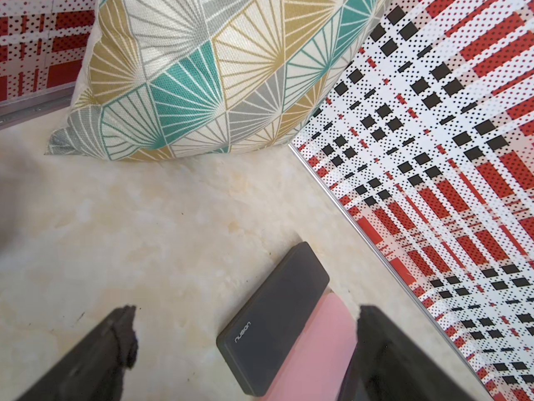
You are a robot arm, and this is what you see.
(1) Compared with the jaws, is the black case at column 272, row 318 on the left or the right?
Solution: Right.
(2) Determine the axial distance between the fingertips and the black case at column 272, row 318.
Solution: 16.2 cm.
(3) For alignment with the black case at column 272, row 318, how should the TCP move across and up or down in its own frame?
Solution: 3.5 cm right and 22.3 cm down.
